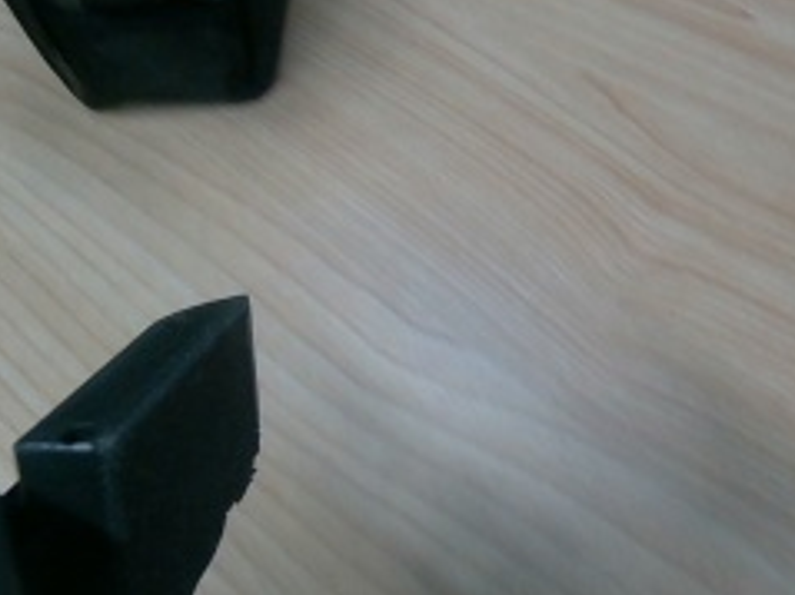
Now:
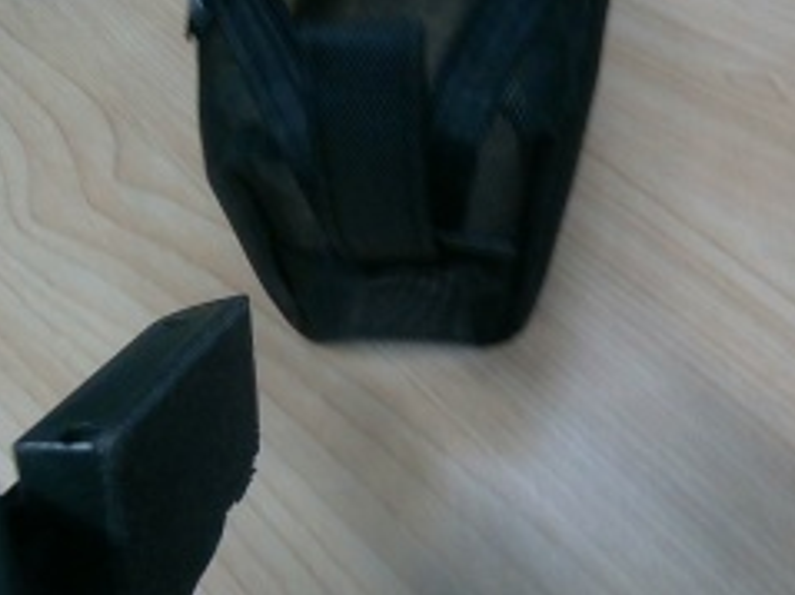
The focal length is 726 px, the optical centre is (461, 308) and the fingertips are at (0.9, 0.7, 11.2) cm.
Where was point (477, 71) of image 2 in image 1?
out of view
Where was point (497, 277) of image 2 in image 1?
[228, 32]
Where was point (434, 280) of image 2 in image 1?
[172, 33]
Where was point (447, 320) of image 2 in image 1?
[197, 77]
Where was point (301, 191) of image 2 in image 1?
out of view
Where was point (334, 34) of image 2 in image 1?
out of view
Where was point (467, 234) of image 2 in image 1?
out of view
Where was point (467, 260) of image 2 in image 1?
[190, 8]
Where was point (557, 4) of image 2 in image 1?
out of view
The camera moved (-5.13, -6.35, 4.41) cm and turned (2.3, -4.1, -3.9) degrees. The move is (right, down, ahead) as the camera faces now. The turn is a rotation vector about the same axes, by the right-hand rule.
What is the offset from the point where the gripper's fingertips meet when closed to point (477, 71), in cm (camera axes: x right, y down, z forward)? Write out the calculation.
In image 1: out of view, so can't triangulate
Estimated depth ≈ 12.7 cm
Right of the camera = (x - centre x) · depth / focal length = (477 - 461) · 12.7 / 726 = 0.3 cm
Down from the camera = (y - centre y) · depth / focal length = (71 - 308) · 12.7 / 726 = -4.1 cm
Offset = (right, down, depth) - fingertips = (0.3, -4.1, 12.7) - (0.9, 0.7, 11.2) = (-0.6, -4.8, 1.5) cm
Between the fingers? no
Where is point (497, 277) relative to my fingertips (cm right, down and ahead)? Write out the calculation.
In image 1: (228, 32)
Lens distortion: small
Corrected for the turn = (228, 32) rotated by (-2.3, 4.1, 3.9) degrees = (305, 57)
Shift in y = 57 - 277 = -220 px
Pixels from centre = 57 - 308 = -251 px
Depth = (focal length · move down - pixels from centre · move ahead) / shift = (726 · (-6.35) - (-251) · 4.41) / (-220) = (-4610.1 - (-1106.91)) / (-220) = -3503.19 / (-220) = 15.9 cm
Right of the camera = (x - centre x) · depth / focal length = (497 - 461) · 15.9 / 726 = 0.8 cm
Down from the camera = (y - centre y) · depth / focal length = (277 - 308) · 15.9 / 726 = -0.7 cm
Offset = (right, down, depth) - fingertips = (0.8, -0.7, 15.9) - (0.9, 0.7, 11.2) = (-0.1, -1.4, 4.7) cm
Between the fingers? no
